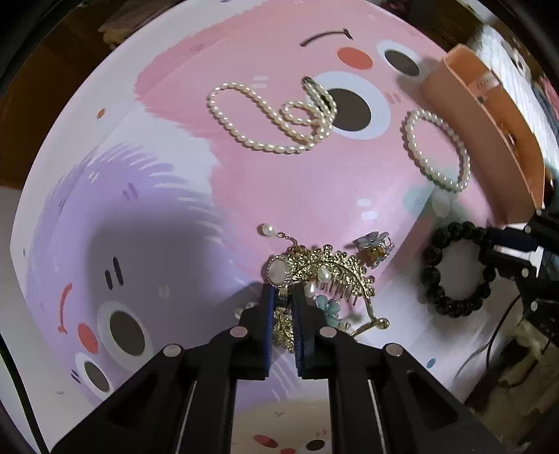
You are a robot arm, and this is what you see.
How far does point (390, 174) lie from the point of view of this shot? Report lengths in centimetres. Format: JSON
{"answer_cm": 13.2}
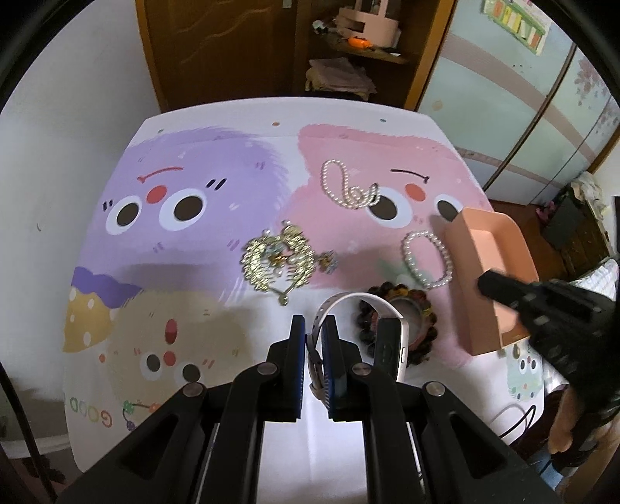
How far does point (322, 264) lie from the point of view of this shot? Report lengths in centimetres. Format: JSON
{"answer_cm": 24.6}
